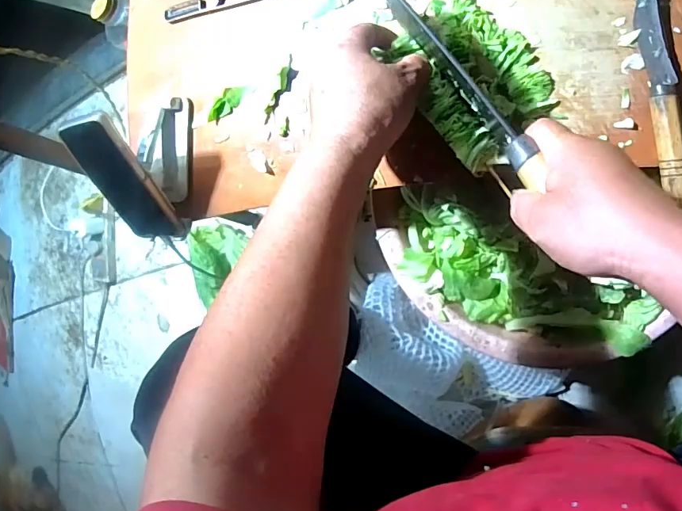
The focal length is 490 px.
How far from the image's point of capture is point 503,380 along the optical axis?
634mm

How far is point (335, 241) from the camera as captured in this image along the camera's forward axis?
27.5 centimetres

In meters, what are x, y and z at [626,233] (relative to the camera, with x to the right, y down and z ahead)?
(0.137, -0.014, 0.209)

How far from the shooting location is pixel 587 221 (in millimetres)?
222

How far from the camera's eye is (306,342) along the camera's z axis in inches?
9.51

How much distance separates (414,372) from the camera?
0.588 metres

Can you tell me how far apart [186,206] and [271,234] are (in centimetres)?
27.9

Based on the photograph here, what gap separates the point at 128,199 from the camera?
528 mm

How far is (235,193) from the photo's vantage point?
479 mm

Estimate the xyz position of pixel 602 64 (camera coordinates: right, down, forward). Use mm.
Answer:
(198, -163, 334)

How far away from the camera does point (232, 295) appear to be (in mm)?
244

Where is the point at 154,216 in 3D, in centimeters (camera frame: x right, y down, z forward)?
(-20.7, -4.5, 50.7)

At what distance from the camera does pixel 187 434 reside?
0.203m
